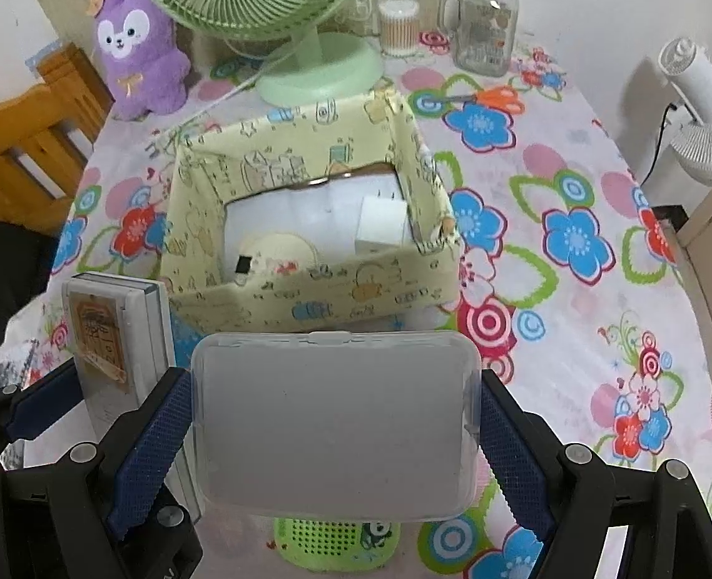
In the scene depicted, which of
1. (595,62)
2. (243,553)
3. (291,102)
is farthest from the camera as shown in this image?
(595,62)

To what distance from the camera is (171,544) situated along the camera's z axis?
0.07 meters

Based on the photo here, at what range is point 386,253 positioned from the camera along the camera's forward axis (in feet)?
0.74

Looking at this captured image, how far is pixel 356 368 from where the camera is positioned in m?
0.11

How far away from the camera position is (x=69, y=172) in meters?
0.60

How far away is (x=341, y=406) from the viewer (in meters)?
0.10

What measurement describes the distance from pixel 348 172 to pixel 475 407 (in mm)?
306

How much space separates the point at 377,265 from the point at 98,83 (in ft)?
1.95

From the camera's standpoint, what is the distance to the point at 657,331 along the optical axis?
0.28m

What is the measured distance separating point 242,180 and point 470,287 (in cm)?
22.7

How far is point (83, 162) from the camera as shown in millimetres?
611

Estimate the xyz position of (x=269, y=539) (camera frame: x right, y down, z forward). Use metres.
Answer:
(-0.063, 0.194, 0.248)

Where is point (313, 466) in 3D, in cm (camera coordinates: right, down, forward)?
(-1.2, 5.0, 10.1)

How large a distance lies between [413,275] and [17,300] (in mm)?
839

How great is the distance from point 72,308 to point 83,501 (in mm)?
94

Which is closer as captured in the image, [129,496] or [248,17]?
[129,496]

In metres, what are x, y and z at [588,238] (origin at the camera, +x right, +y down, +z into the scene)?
(0.231, -0.047, 0.329)

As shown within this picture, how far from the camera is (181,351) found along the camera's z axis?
1.037 ft

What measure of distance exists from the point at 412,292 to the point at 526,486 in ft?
0.66

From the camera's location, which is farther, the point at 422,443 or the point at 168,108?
the point at 168,108

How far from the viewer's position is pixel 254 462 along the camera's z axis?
103mm

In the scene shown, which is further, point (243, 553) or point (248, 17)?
point (248, 17)

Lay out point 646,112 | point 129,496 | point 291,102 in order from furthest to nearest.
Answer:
point 646,112
point 291,102
point 129,496
